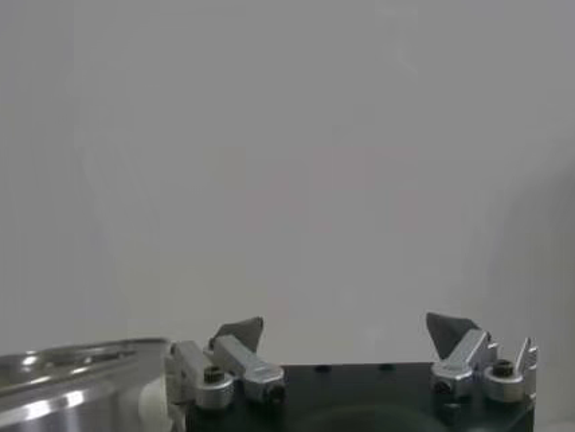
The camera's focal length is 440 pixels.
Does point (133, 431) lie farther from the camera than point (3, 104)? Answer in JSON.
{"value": false}

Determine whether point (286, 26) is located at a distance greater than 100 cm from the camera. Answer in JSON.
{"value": false}

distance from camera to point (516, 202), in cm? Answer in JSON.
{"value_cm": 65.5}

